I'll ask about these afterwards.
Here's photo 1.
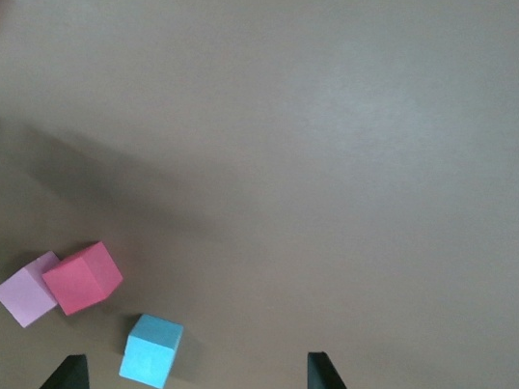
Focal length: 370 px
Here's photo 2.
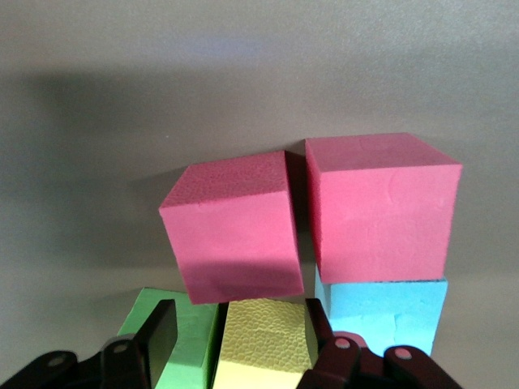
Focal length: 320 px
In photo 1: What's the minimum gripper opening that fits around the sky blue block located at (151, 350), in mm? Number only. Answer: 62
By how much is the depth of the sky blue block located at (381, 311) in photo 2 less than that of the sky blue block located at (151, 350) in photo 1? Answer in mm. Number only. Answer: 293
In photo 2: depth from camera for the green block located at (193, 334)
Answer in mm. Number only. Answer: 208
